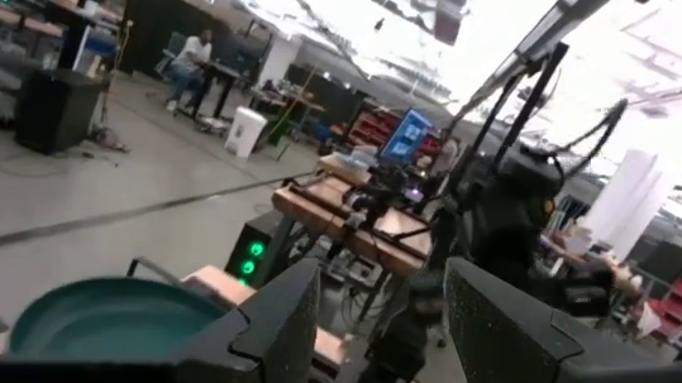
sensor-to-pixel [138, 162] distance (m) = 3.7
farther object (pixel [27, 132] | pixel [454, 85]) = pixel [454, 85]
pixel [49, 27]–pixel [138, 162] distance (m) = 1.2
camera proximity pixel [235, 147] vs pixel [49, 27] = pixel [49, 27]
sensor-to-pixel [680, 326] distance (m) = 4.7
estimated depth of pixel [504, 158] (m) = 0.4
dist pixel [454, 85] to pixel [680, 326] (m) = 4.0
